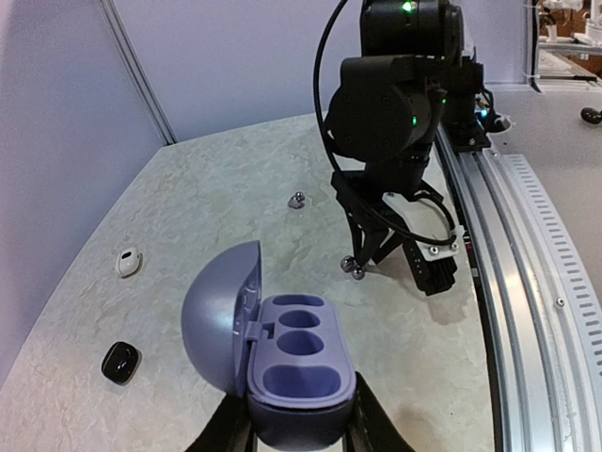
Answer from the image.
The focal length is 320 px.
(1) how far between point column 50, row 386 and point column 310, row 38
Use cm.
Solution: 84.5cm
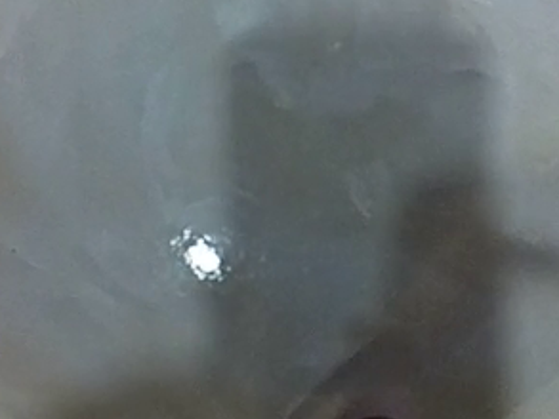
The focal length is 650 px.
(2) how far between point column 20, row 197 and point column 546, row 111
Use cm.
Solution: 8.4cm
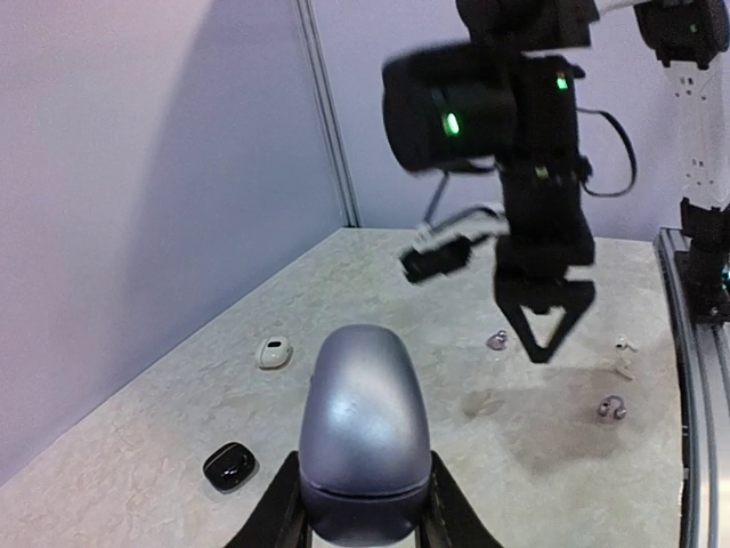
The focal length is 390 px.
(3) how far between point column 212, row 106 and point column 470, row 94
Use cm.
Solution: 60.1cm
